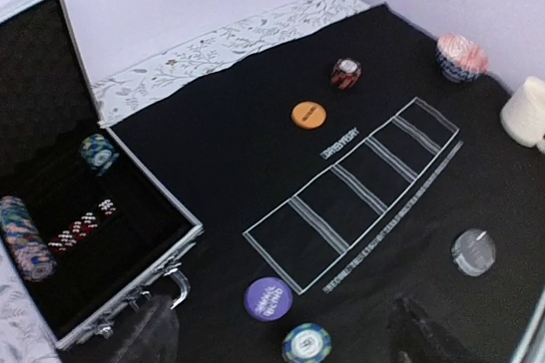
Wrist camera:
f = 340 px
How far forward along the gripper's axis does the case lid at (27, 92) sit relative to the gripper's fingertips, in centimeters? Answer in JSON. Answer: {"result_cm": 22.4}
The case lid at (27, 92) sideways from the fingers: how far, in centimeters? Answer in JSON. Use signs: + is right. Answer: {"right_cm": -27.4}
does the purple disc at (269, 295) fall within 10 cm of gripper tips
Answer in JSON. Answer: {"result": false}
Along the tool's pointing axis, how far past the tip is the orange big blind disc at (308, 114), in centimeters? Answer in JSON. Answer: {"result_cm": 41.0}
Does the direction the gripper faces take it within 4 cm of the orange big blind disc at (308, 114)? Answer in JSON. Answer: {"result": false}
Tool frame: the case lid at (27, 92)'s up/down offset from the tool axis, in centimeters? Answer in JSON. Positive means up. Answer: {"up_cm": 1.0}
